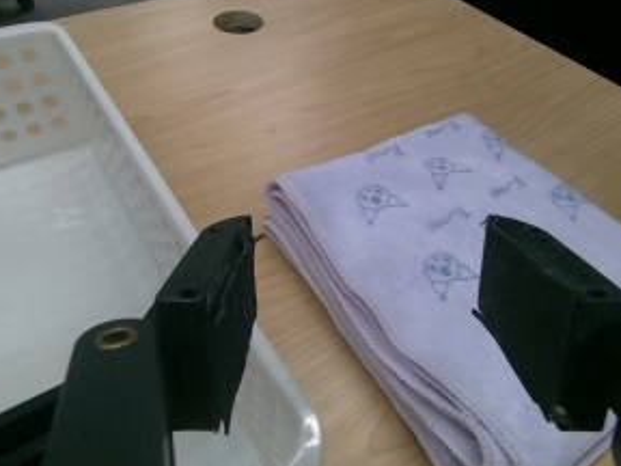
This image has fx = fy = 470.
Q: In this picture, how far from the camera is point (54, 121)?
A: I'd say 30.5 centimeters.
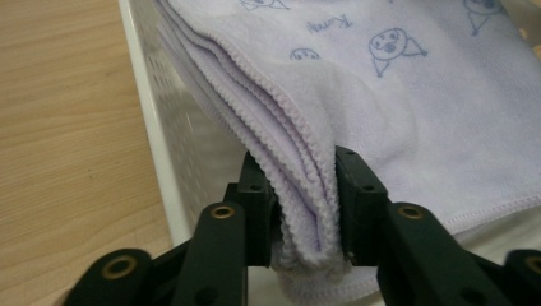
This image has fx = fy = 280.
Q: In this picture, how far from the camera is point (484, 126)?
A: I'd say 13.2 centimeters.
